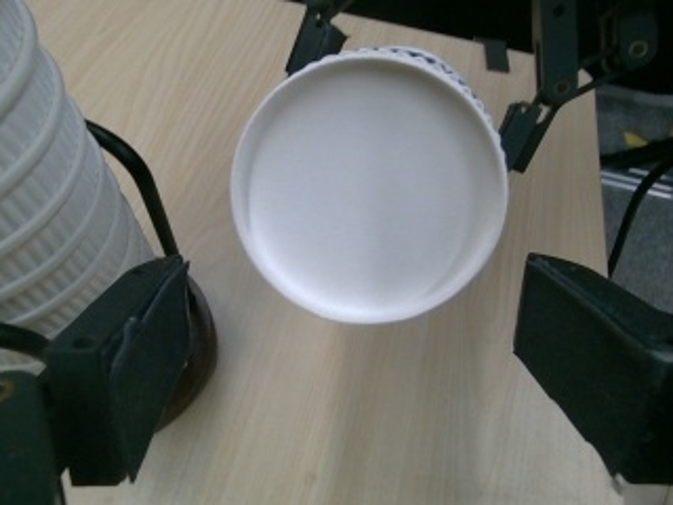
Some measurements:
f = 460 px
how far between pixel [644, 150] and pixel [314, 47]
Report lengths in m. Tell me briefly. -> That's roughly 1.414 meters.
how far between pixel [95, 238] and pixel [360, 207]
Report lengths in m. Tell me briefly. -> That's roughly 0.086 meters.
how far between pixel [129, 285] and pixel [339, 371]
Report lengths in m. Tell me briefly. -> That's roughly 0.182 meters.
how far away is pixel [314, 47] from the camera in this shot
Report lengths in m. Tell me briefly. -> Its depth is about 0.166 meters.
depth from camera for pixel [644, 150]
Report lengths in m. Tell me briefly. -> Depth: 1.283 meters.
